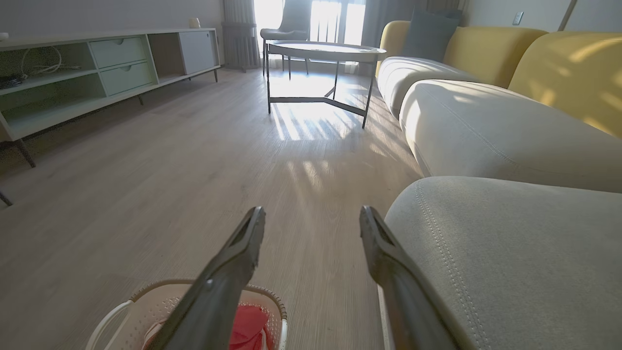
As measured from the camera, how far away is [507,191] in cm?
40.8

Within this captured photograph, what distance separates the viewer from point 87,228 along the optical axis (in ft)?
2.478

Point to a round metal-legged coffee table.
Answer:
[325,48]

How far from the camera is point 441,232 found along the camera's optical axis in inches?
13.73

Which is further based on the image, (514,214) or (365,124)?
(365,124)

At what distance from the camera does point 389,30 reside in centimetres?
240.3

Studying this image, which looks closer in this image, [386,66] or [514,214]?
[514,214]

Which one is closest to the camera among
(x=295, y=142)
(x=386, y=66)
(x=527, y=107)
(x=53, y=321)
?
(x=53, y=321)

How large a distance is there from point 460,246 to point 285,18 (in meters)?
3.162

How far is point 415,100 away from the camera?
1.207 metres

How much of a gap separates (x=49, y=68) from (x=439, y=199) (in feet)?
5.941

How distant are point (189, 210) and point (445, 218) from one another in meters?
0.796

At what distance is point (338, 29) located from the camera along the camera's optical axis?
3.245 m

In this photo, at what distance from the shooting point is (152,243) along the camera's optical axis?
0.713 metres

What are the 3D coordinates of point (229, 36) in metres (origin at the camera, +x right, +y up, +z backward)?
(-0.977, 1.666, -2.889)

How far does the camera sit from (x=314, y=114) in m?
1.727

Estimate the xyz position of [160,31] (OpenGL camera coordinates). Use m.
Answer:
(-1.032, 0.980, -1.622)

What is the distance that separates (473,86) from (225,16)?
3183 millimetres
